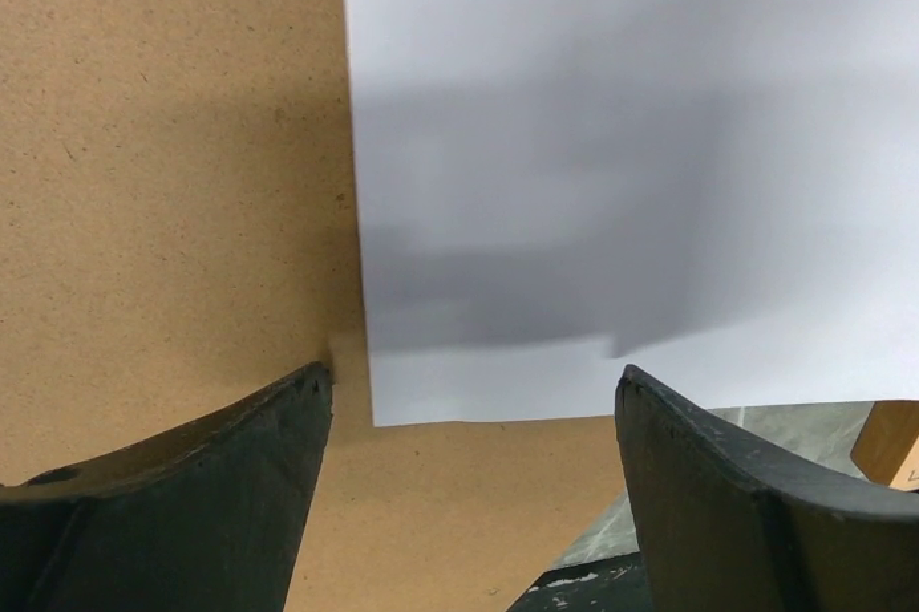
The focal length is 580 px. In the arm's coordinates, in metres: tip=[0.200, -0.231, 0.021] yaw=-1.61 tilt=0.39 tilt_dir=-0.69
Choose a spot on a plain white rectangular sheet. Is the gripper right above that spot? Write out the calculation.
Plain white rectangular sheet: pixel (709, 182)
Going straight down, the gripper lands at: (466, 356)
Gap right in the image ≈ 0.059 m
Gap up in the image ≈ 0.046 m
Image right, in the arm's axes = (cos(yaw), sin(yaw)) = (cos(-1.61), sin(-1.61)) = (-0.039, -0.999)
Image up, in the arm's axes = (-sin(yaw), cos(yaw)) = (0.999, -0.039)
Move = gap right × image right + gap up × image up = 0.059 × (-0.039, -0.999) + 0.046 × (0.999, -0.039) = (0.044, -0.061) m
New position = tip + move = (0.200, -0.231) + (0.044, -0.061) = (0.244, -0.292) m
Distance to move = √(0.044² + (-0.061)²) = 0.075 m
Lined up (within 0.02 m)? 0.075 ≥ 0.02, so no
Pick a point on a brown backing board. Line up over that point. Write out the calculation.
Brown backing board: pixel (146, 254)
Going straight down, the gripper lands at: (466, 356)
Gap right in the image ≈ -0.069 m
Gap up in the image ≈ 0.036 m
Image right, in the arm's axes = (cos(yaw), sin(yaw)) = (cos(-1.61), sin(-1.61)) = (-0.039, -0.999)
Image up, in the arm's axes = (-sin(yaw), cos(yaw)) = (0.999, -0.039)
Move = gap right × image right + gap up × image up = -0.069 × (-0.039, -0.999) + 0.036 × (0.999, -0.039) = (0.039, 0.068) m
New position = tip + move = (0.200, -0.231) + (0.039, 0.068) = (0.239, -0.163) m
Distance to move = √(0.039² + 0.068²) = 0.078 m
Already lined up (within 0.02 m)? 0.078 ≥ 0.02, so no
